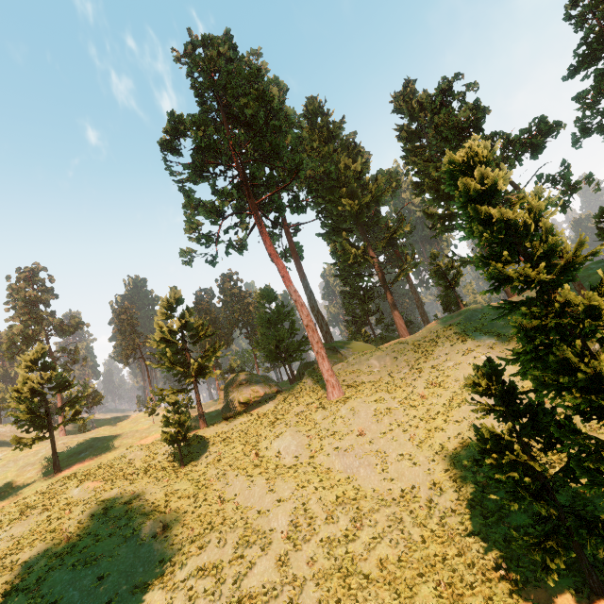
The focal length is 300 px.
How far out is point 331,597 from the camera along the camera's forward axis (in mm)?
13930

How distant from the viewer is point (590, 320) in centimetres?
837

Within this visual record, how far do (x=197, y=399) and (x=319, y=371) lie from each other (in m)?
14.9

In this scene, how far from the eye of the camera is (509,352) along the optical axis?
1023 inches

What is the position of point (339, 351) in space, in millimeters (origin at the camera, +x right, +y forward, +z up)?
(5377, 43562, -7147)

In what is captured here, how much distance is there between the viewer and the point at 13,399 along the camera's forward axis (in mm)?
31938

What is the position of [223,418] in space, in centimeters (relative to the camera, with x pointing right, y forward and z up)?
(-890, 3412, -1317)

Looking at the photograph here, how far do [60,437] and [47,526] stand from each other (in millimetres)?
38345

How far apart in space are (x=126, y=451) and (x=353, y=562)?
88.8ft

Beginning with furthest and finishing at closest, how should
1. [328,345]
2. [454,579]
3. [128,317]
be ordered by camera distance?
1. [128,317]
2. [328,345]
3. [454,579]

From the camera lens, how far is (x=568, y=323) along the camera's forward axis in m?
9.27

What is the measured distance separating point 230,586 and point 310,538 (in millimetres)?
4546

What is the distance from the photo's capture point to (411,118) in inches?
1976

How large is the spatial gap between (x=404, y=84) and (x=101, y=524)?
225 feet

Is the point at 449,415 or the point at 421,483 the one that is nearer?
the point at 421,483

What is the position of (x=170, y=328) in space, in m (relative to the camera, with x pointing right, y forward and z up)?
(-14.92, 34.22, -3.05)

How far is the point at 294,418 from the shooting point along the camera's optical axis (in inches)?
1134

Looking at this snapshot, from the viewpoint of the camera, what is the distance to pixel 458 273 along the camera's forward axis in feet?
129

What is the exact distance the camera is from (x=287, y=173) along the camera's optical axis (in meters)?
34.5

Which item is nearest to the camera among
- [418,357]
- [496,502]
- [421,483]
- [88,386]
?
[496,502]

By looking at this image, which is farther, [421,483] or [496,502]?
[421,483]

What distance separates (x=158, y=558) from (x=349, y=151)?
199ft

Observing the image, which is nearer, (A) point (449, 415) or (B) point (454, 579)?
(B) point (454, 579)
